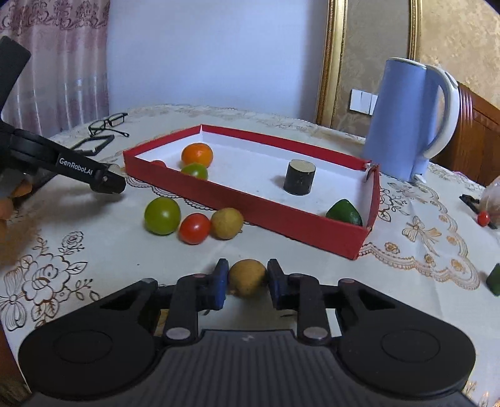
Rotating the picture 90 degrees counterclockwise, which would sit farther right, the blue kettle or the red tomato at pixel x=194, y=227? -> the red tomato
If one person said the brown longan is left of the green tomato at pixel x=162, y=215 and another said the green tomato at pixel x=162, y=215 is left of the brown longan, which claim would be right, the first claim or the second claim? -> the second claim
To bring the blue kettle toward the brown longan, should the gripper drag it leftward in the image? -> yes
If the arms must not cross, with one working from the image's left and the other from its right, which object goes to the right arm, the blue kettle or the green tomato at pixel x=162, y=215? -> the blue kettle
